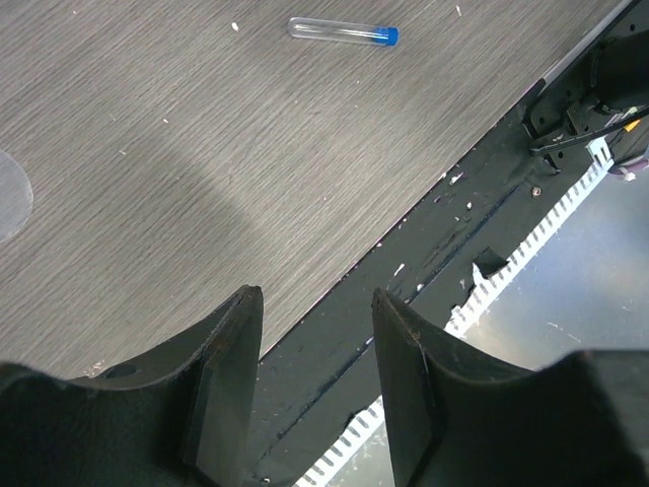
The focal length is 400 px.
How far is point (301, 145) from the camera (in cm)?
29.8
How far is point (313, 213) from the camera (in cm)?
30.9
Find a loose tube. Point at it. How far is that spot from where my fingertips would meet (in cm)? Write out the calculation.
Where the fingertips would meet: pixel (316, 294), depth ≈ 14.9 cm
Loose tube: pixel (342, 33), depth ≈ 29.4 cm
Forward = object depth − fingertip depth = 29.4 − 14.9 = 14.5 cm
Right of the fingertips ≈ 1.6 cm
Down from the fingertips ≈ -17.5 cm
Straight-line distance = √(forward² + right² + down²) = √(14.5² + 1.6² + (-17.5)²) = 22.8 cm
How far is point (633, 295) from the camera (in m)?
0.448
